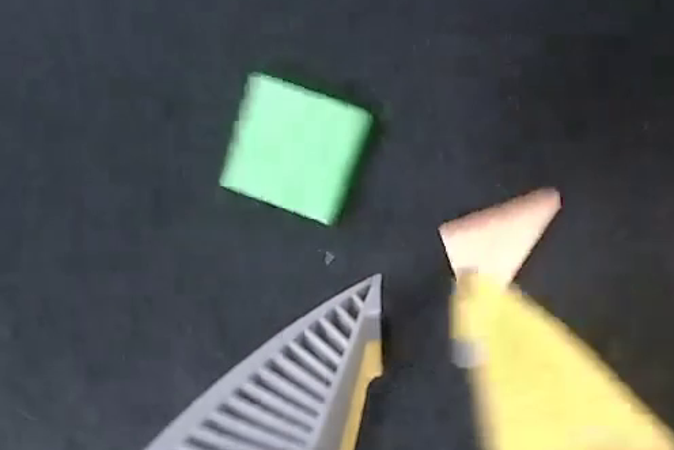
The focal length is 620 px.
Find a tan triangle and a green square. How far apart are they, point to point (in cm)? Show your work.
Tan triangle: pixel (500, 233), depth ≈ 17.6 cm
Green square: pixel (296, 146), depth ≈ 17.0 cm
Offset across the image ≈ 6.2 cm
Depth offset = 17.6 − 17.0 = 0.6 cm
Distance = √(offset across the image² + depth offset²) = √(6.2² + 0.6²) = 6.2 cm
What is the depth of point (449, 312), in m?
0.181
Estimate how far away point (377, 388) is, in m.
0.188
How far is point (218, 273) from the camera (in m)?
0.187
